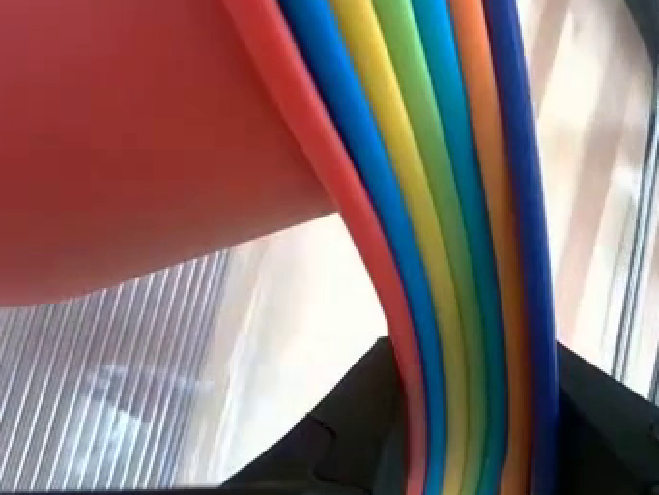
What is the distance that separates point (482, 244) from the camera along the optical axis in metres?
0.070

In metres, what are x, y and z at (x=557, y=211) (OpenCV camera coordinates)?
(0.112, -0.018, 0.297)

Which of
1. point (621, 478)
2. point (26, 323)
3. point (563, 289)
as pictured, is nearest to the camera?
point (621, 478)

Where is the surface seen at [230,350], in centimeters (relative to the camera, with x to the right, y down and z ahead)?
(-2.5, 2.7, 17.0)

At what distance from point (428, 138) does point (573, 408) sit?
3.9 centimetres

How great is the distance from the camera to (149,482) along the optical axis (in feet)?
0.512

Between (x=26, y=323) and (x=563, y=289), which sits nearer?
(x=26, y=323)

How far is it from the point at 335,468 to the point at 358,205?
0.027m

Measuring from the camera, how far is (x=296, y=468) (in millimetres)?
62

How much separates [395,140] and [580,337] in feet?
0.973

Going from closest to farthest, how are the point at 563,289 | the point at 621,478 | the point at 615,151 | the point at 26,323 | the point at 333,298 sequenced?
the point at 621,478, the point at 26,323, the point at 333,298, the point at 563,289, the point at 615,151

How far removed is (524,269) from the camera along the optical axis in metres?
0.070

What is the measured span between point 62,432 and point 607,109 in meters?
0.306

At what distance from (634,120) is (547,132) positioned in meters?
0.112

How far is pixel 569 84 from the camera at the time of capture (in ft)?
0.977

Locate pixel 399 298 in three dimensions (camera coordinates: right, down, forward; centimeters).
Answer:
(0.8, 0.6, 7.2)

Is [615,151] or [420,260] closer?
[420,260]

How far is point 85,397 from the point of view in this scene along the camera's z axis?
0.474ft

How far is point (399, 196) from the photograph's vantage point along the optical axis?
67 millimetres

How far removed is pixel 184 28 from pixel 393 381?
5.0 cm

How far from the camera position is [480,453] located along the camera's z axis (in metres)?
0.082

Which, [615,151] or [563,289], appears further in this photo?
[615,151]

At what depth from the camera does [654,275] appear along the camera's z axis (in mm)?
398
